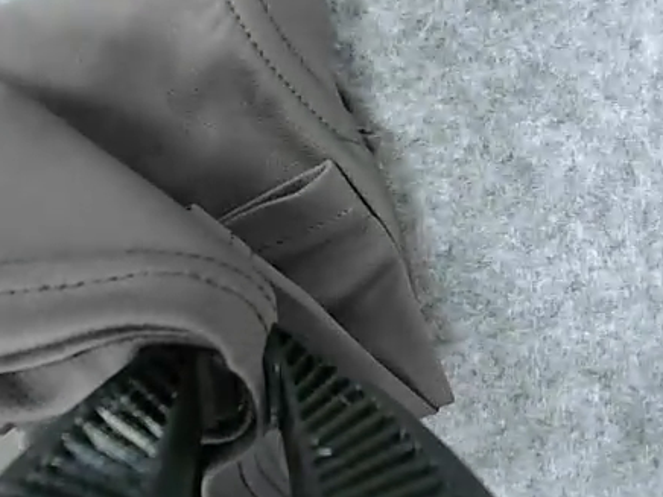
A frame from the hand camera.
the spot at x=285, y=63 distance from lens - 0.160 metres.
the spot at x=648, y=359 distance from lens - 0.209 metres.
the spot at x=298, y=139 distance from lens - 0.165 metres.
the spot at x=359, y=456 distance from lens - 0.094 metres.
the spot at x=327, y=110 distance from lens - 0.165 metres.
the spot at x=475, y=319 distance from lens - 0.200 metres.
